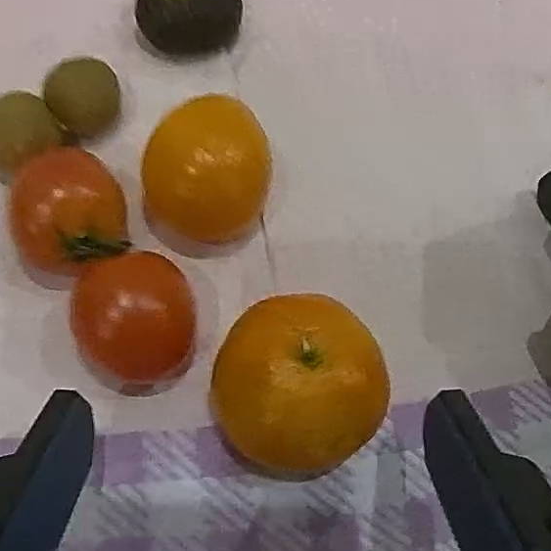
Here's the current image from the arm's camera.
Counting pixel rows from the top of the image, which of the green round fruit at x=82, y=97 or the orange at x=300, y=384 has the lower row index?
the green round fruit
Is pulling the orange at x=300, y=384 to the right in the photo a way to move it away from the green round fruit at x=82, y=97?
yes
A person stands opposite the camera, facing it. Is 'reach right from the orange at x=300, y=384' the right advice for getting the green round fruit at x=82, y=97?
yes
